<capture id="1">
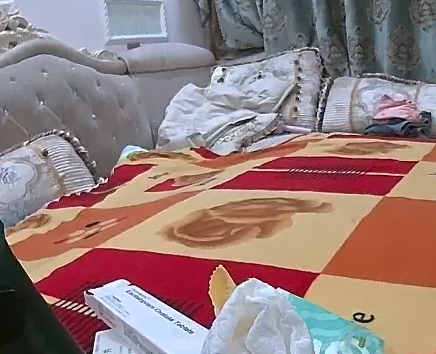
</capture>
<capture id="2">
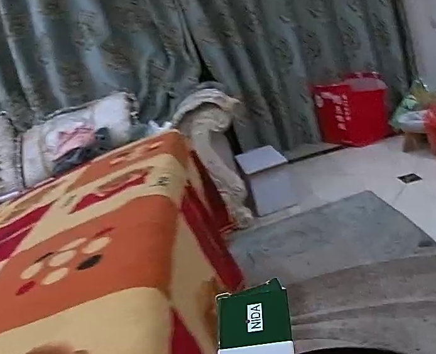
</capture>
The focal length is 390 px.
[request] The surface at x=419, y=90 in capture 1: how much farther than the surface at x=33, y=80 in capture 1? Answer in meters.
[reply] 0.2
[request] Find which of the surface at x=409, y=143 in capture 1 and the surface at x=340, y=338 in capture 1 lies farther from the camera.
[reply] surface at x=409, y=143 in capture 1
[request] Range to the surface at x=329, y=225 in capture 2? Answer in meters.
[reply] 1.3
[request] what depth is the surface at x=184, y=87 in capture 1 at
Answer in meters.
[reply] 2.1
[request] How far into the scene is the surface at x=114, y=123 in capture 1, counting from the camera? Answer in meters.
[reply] 1.6
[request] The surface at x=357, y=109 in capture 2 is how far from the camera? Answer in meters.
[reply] 2.0
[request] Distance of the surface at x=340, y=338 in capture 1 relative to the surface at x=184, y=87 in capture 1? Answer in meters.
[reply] 2.0
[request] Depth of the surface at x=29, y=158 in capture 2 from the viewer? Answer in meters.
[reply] 1.8
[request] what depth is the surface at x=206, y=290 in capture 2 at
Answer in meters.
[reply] 0.5
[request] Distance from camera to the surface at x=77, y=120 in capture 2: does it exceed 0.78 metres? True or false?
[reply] true
